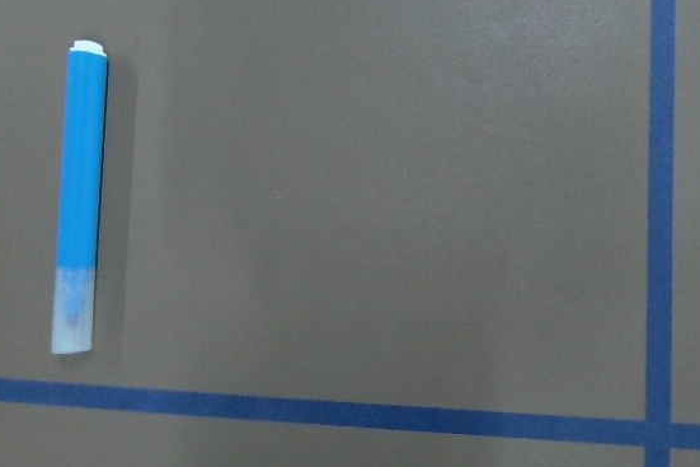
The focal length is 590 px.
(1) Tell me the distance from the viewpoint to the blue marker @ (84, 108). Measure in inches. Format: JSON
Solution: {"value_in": 10.0}
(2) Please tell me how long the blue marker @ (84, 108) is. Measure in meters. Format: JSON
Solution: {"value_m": 0.134}
